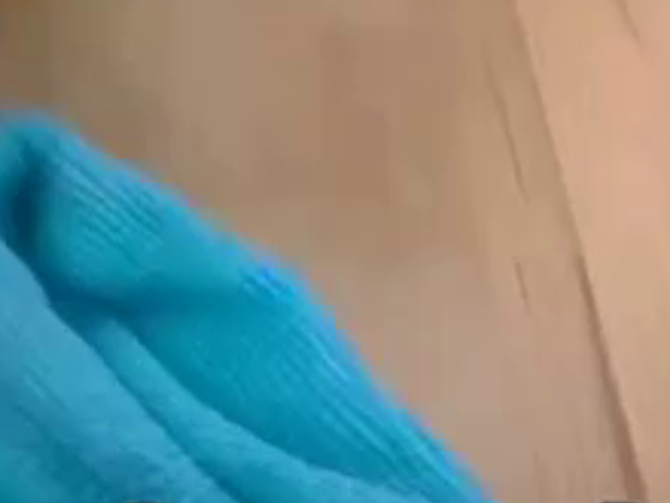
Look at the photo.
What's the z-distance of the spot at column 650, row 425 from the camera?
5.2 inches

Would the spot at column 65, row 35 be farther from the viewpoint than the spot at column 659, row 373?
yep

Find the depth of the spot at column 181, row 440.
4.8 inches

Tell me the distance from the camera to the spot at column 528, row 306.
5.6 inches

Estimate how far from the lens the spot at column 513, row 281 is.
5.6 inches

